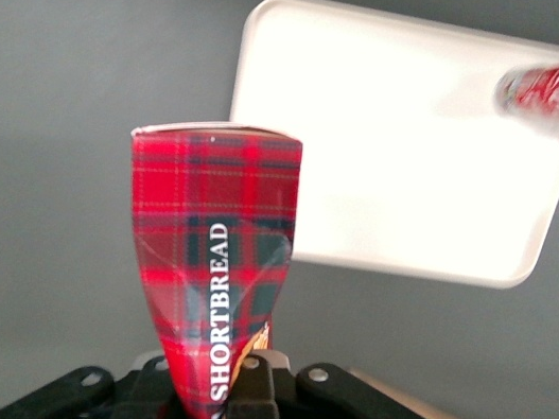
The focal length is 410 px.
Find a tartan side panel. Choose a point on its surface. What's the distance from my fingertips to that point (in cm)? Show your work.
Where the fingertips would meet: pixel (213, 327), depth ≈ 16.3 cm
Tartan side panel: pixel (213, 275), depth ≈ 9.7 cm
Ahead = object depth - fingertip depth = 9.7 - 16.3 = -6.6 cm
Right of the fingertips ≈ 0.5 cm
Down from the fingertips ≈ -3.4 cm
Straight-line distance = √(ahead² + right² + down²) = √((-6.6)² + 0.5² + (-3.4)²) = 7.4 cm
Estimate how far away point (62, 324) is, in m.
0.477
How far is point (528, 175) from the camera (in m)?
0.460
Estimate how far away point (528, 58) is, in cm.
43.1
